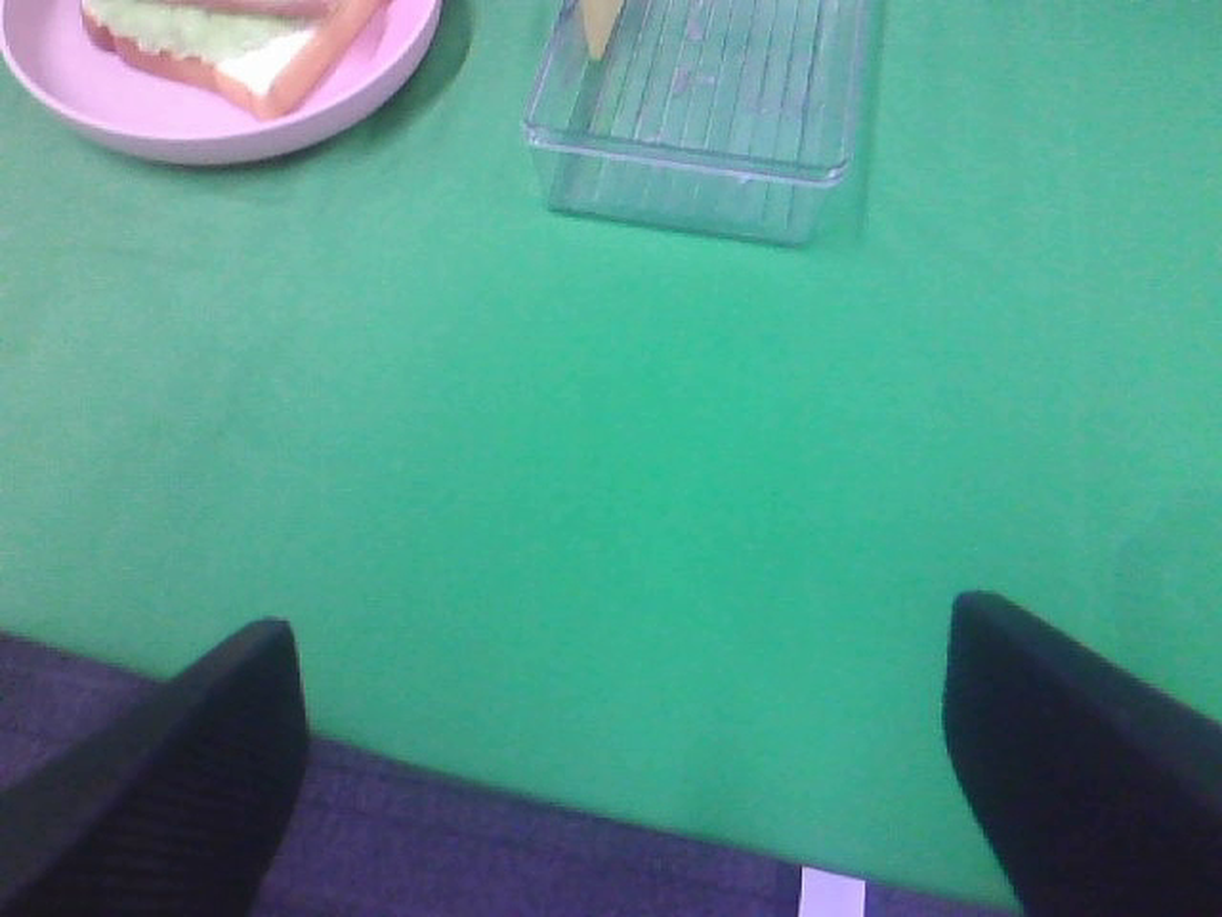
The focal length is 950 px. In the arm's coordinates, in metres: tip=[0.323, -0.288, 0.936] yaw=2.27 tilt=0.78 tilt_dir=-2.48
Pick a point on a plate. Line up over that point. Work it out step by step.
Plate: pixel (146, 115)
Where the gripper would land: (570, 780)
Error right in the picture ≈ -0.201 m
Error up in the picture ≈ 0.293 m
Picture right, in the arm's axes = (cos(yaw), sin(yaw)) = (cos(2.27), sin(2.27)) = (-0.644, 0.765)
Picture up, in the arm's axes = (-sin(yaw), cos(yaw)) = (-0.765, -0.644)
Move = error right * picture right + error up * picture up = -0.201 * (-0.644, 0.765) + 0.293 * (-0.765, -0.644) = (-0.095, -0.342) m
Target = tip + move = (0.323, -0.288) + (-0.095, -0.342) = (0.228, -0.630) m
Distance to move = sqrt((-0.095)^2 + (-0.342)^2) = 0.355 m
Lined up to begin with (within 0.02 m)? 0.355 >= 0.02, so no
